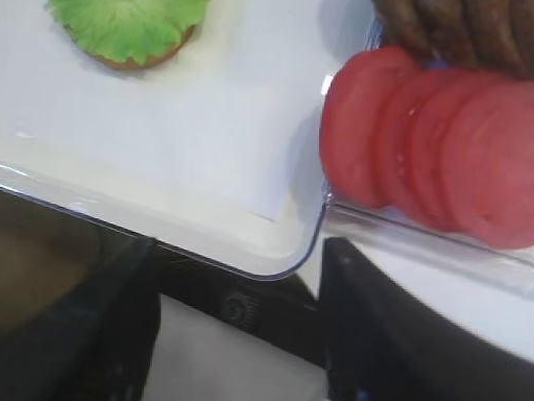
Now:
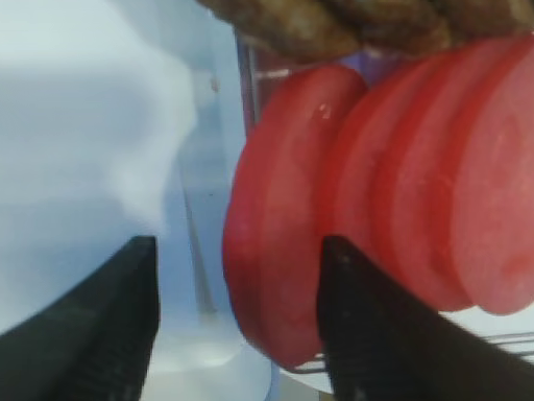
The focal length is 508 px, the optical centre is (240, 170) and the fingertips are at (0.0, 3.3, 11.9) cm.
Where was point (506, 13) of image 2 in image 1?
[498, 38]
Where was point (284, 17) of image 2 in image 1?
[397, 3]
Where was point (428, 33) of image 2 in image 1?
[461, 44]
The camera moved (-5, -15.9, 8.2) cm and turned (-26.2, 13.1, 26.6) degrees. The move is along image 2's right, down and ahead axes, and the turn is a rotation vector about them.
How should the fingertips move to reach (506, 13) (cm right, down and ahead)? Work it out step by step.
Match in image 1: (498, 38)
Lens distortion: small
Without the rotation = (498, 38) rotated by (26.2, -13.1, -26.6) degrees = (260, -347)
Parallax in y = -347 - 13 = -360 px
Pixels from centre = -347 - 170 = -517 px
Depth = (focal length * move down - pixels from centre * move ahead) / parallax = (508 * (-15.9) - (-517) * 8.2) / (-360) = (-8077.2 - (-4239.4)) / (-360) = -3837.8 / (-360) = 10.7 cm
Right of the camera = (x - centre x) * depth / focal length = (506 - 240) * 10.7 / 508 = 5.6 cm
Down from the camera = (y - centre y) * depth / focal length = (13 - 170) * 10.7 / 508 = -3.3 cm
Offset = (right, down, depth) - fingertips = (5.6, -3.3, 10.7) - (0.0, 3.3, 11.9) = (5.6, -6.6, -1.2) cm
Between the fingers? no
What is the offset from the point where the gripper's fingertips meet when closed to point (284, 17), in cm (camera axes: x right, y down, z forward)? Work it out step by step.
Match in image 1: (397, 3)
Lens distortion: small
Without the rotation = (397, 3) rotated by (26.2, -13.1, -26.6) degrees = (127, -357)
Parallax in y = -357 - 17 = -374 px
Pixels from centre = -357 - 170 = -527 px
Depth = (focal length * move down - pixels from centre * move ahead) / parallax = (508 * (-15.9) - (-527) * 8.2) / (-374) = (-8077.2 - (-4321.4)) / (-374) = -3755.8 / (-374) = 10.0 cm
Right of the camera = (x - centre x) * depth / focal length = (284 - 240) * 10.0 / 508 = 0.9 cm
Down from the camera = (y - centre y) * depth / focal length = (17 - 170) * 10.0 / 508 = -3.0 cm
Offset = (right, down, depth) - fingertips = (0.9, -3.0, 10.0) - (0.0, 3.3, 11.9) = (0.9, -6.3, -1.9) cm
Between the fingers? no
